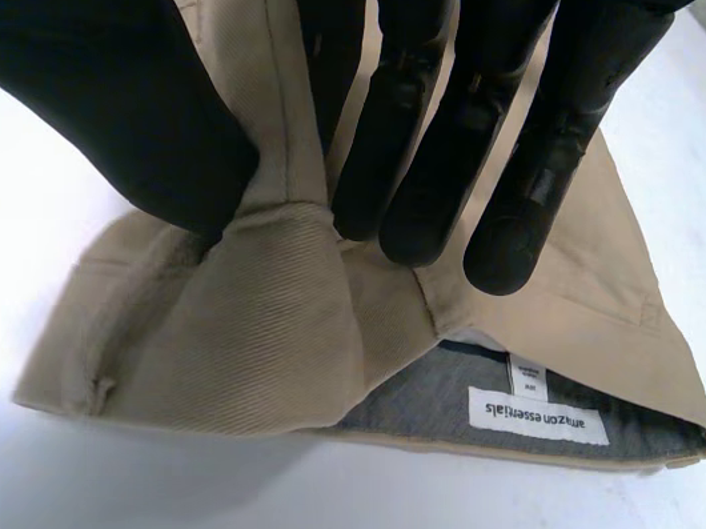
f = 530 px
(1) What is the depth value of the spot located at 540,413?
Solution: ~22.7 centimeters
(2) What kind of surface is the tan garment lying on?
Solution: A plain white surface
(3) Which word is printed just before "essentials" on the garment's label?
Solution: Amazon
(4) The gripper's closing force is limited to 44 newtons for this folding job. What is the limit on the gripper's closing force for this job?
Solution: The closing force is limited to 44 newtons.
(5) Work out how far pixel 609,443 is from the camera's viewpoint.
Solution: ~23.3 centimeters
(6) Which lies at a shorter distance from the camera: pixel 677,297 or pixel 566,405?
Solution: pixel 566,405
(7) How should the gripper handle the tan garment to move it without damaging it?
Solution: Pinch a fold of the fabric firmly and lift it slowly so that it doesn't snag or pull at the seams.
